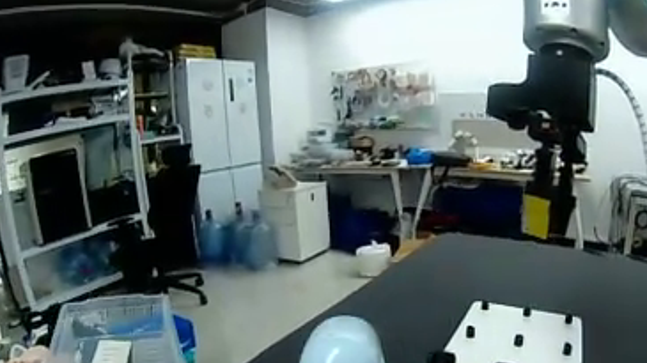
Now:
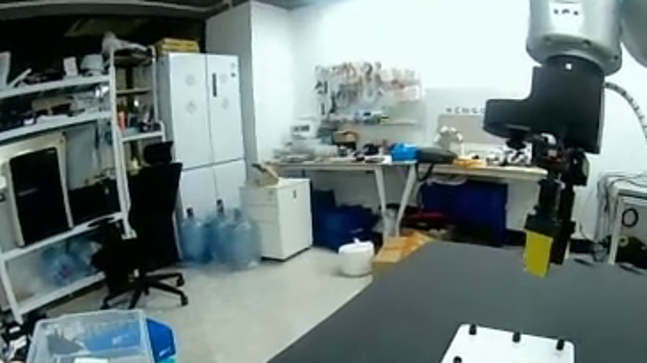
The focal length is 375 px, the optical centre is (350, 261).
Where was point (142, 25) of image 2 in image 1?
[159, 31]
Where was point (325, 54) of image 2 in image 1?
[340, 60]
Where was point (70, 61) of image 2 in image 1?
[88, 64]
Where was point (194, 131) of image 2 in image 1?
[211, 135]
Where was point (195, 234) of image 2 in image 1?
[214, 235]
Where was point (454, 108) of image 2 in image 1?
[468, 113]
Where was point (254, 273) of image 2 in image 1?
[272, 274]
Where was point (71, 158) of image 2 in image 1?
[90, 159]
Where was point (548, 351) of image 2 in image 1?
[557, 324]
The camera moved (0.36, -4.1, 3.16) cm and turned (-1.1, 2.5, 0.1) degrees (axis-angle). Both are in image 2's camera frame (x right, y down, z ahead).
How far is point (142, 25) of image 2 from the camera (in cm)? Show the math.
In image 1: (159, 31)
Lens distortion: too large to triangulate
Depth by eye ~ 297.5 cm
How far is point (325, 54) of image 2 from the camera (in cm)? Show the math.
In image 1: (340, 60)
Lens distortion: too large to triangulate
Depth by eye ~ 346.2 cm
